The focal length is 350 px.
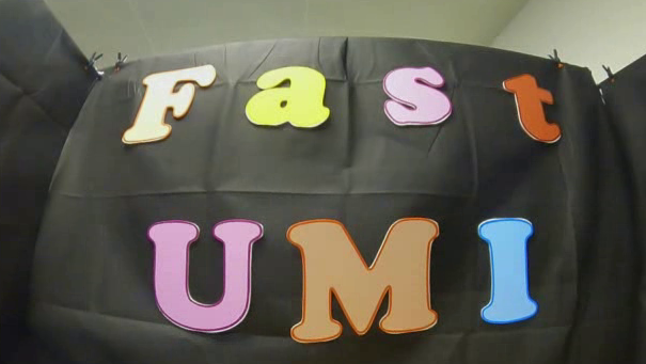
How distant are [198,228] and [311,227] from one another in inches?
10.50

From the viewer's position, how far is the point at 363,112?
2.745 feet

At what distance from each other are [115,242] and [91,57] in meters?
0.877

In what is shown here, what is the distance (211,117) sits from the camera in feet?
2.867

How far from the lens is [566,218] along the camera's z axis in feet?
2.142

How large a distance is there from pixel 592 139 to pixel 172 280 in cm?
113.2

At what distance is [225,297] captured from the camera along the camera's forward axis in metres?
0.667

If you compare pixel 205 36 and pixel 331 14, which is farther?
pixel 205 36

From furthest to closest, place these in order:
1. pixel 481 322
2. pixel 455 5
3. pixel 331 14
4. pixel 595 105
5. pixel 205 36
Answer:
pixel 205 36 > pixel 331 14 > pixel 455 5 > pixel 595 105 > pixel 481 322

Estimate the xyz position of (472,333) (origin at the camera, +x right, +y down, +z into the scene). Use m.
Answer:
(0.331, 0.362, 0.614)

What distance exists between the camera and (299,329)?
0.632 meters

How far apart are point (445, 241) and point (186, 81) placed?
898 millimetres

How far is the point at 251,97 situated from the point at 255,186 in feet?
1.009

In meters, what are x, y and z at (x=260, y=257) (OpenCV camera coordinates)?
(-0.135, 0.181, 0.693)

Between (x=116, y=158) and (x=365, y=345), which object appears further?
(x=116, y=158)

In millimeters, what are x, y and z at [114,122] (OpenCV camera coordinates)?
(-652, -244, 915)

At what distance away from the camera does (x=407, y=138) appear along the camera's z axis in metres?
0.786

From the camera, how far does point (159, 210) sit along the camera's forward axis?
0.761 m

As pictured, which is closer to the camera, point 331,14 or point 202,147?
point 202,147

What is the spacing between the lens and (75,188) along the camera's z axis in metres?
0.814

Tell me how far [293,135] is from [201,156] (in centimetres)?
23.9

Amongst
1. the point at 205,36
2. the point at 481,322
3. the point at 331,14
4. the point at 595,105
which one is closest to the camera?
the point at 481,322

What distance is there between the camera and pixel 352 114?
83.9 centimetres
